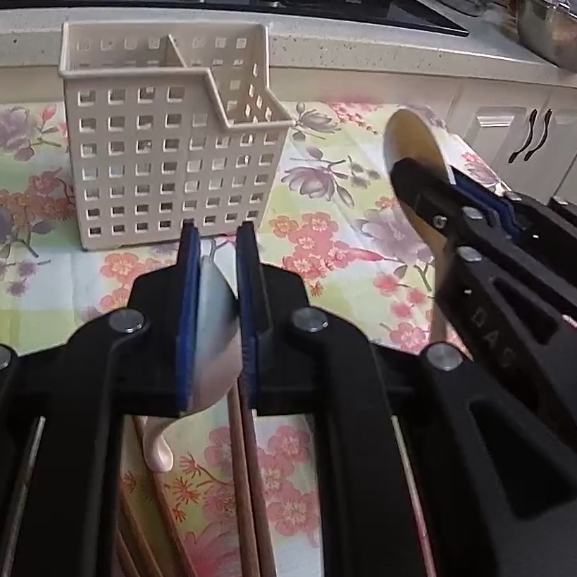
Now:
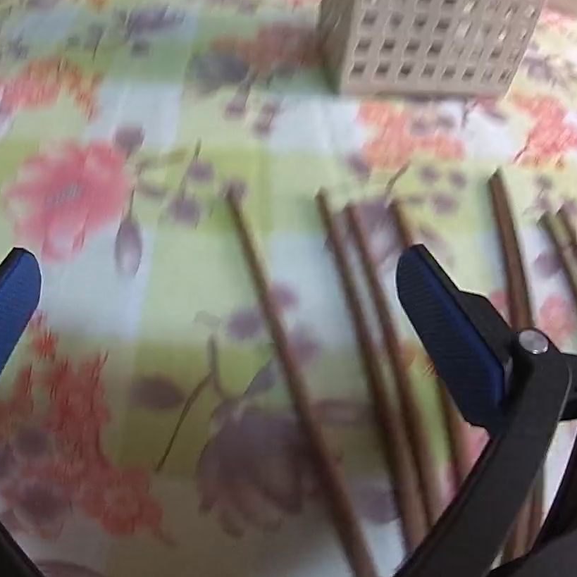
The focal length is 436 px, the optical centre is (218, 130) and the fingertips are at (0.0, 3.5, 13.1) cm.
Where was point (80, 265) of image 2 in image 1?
out of view
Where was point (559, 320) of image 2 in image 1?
[292, 450]
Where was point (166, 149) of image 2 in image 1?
out of view
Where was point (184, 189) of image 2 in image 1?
out of view
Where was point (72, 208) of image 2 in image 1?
out of view
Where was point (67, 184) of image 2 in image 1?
out of view
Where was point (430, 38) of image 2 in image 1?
[158, 197]
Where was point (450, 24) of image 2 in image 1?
[176, 183]
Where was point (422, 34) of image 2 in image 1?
[149, 196]
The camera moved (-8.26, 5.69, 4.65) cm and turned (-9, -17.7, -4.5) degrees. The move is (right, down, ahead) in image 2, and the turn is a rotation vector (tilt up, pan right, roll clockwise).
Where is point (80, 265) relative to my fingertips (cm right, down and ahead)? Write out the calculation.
Same point in image 1: out of view, so can't triangulate
Estimated depth ≈ 19.0 cm
Right of the camera ≈ -6.5 cm
Down from the camera ≈ 6.3 cm
Offset = (right, down, depth) − fingertips = (-6.5, 6.3, 19.0) − (0.0, 3.5, 13.1) = (-6.5, 2.8, 5.9) cm
If I closed now, would that point be between the fingertips? no
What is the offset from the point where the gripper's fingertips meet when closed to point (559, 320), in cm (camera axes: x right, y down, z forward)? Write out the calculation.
Same point in image 1: (292, 450)
Lens distortion: too large to triangulate
Estimated depth ≈ 15.4 cm
Right of the camera ≈ 17.3 cm
Down from the camera ≈ 9.7 cm
Offset = (right, down, depth) − fingertips = (17.3, 9.7, 15.4) − (0.0, 3.5, 13.1) = (17.3, 6.2, 2.3) cm
If I closed now, would that point be between the fingertips? no
